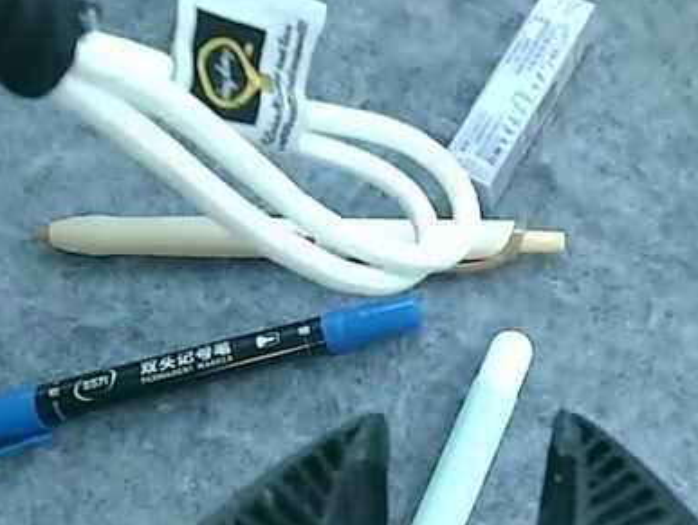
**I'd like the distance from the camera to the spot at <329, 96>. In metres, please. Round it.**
0.24 metres

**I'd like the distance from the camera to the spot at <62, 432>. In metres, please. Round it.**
0.23 metres

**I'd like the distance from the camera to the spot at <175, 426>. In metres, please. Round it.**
0.22 metres

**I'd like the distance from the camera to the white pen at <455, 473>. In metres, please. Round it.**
0.20 metres

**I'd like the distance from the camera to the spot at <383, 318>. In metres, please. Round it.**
0.21 metres

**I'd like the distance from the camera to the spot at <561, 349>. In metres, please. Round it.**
0.21 metres

